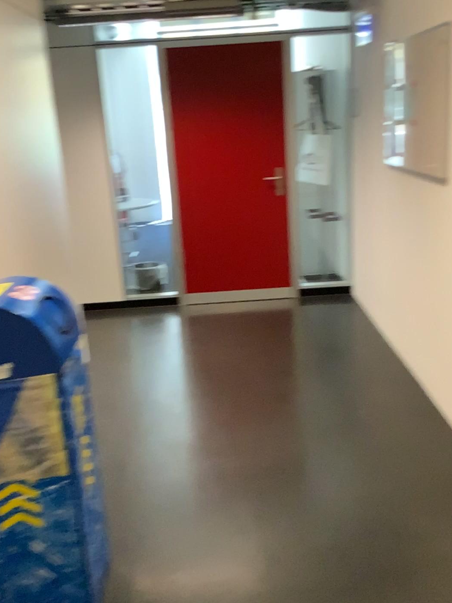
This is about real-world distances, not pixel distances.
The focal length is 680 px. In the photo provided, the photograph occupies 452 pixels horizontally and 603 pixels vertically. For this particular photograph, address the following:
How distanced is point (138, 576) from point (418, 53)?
2.57 m

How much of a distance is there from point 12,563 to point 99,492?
0.59m

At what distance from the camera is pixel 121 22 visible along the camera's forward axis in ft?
14.7

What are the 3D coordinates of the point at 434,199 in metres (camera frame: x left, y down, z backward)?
(-1.05, -0.51, -3.42)

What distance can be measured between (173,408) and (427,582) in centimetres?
185

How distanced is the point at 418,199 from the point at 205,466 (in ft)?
5.83

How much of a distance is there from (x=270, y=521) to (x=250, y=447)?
2.11ft

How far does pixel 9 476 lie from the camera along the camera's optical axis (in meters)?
2.05

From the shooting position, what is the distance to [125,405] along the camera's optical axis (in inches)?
153

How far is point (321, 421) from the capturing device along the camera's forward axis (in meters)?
3.54

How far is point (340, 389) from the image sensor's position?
12.9 feet

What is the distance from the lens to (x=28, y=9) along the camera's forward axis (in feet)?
12.1

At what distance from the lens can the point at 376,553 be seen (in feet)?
8.06

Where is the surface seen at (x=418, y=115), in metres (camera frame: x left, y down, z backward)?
(-0.91, -0.88, -3.20)

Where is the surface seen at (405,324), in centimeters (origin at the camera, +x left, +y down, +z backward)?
(-103, 13, -389)

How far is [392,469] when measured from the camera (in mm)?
3015

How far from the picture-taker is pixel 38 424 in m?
2.04
